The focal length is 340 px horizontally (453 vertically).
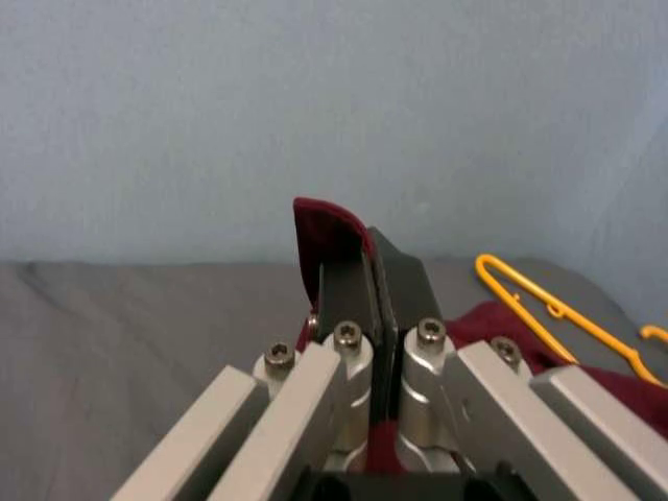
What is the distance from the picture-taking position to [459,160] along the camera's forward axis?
1.558 ft

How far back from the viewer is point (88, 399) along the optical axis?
0.903 feet

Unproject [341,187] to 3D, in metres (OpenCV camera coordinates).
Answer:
(0.017, -0.067, 0.460)

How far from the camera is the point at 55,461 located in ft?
0.797

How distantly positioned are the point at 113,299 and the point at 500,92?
1.620 ft

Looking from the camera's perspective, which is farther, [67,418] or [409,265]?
[67,418]

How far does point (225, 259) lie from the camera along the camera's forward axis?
0.475 metres

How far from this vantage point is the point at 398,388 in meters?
0.104

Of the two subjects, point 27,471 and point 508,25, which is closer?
point 27,471

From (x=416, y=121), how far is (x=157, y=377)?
364mm

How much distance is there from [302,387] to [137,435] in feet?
0.833

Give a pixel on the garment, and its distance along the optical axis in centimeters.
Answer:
(332, 237), 14.0 centimeters

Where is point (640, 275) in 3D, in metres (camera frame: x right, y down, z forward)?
(0.460, 0.024, 0.494)

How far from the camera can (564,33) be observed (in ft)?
1.355

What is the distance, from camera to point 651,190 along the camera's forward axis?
48.6 centimetres

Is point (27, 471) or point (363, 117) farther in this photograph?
point (363, 117)

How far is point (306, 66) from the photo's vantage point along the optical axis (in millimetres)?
376

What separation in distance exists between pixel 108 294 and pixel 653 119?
73.6 centimetres
